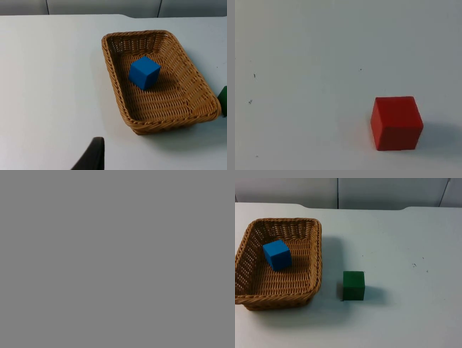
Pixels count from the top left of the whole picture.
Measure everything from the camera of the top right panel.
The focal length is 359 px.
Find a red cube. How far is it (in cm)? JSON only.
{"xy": [396, 122], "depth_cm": 42.9}
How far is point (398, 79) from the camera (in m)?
0.549
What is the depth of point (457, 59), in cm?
57.8
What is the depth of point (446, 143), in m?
0.471
